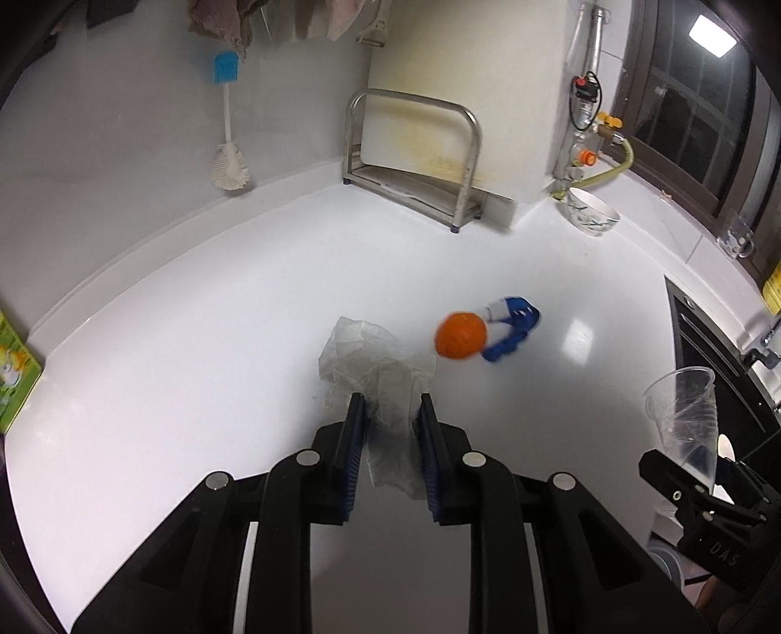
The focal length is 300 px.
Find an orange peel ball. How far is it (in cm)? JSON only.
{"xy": [460, 335], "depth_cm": 23.4}
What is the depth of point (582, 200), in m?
0.48
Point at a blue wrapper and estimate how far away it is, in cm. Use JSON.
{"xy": [513, 327], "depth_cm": 26.0}
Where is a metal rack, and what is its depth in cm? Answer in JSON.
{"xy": [469, 179], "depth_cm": 32.3}
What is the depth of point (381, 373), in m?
0.13
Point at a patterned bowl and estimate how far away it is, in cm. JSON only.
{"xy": [592, 212], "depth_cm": 41.8}
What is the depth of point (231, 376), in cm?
21.1
